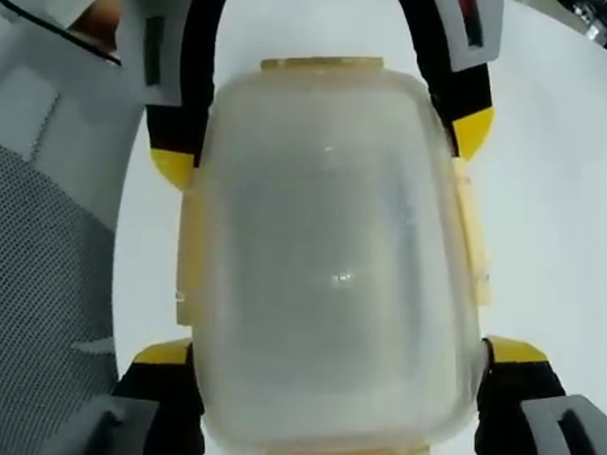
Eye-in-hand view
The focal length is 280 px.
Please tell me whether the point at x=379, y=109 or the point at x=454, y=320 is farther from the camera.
the point at x=379, y=109
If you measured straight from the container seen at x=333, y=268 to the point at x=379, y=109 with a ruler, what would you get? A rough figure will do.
roughly 12 cm
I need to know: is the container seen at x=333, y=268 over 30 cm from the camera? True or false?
false
